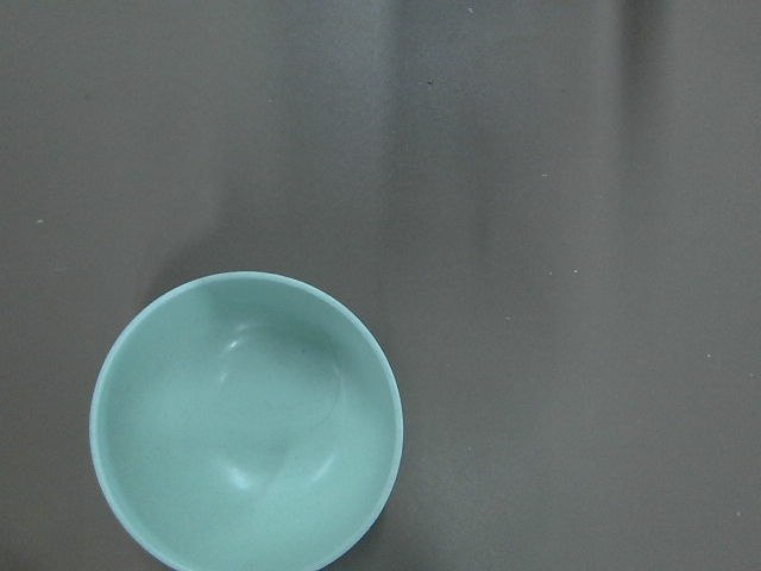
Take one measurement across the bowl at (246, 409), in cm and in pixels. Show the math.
Actual size ≈ 13.3 cm
Edge pixels: (90, 421), (401, 421)
Size in the image = 401 - 90 = 311 px
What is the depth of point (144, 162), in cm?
29.4
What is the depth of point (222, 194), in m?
0.293
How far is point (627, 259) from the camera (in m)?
0.290
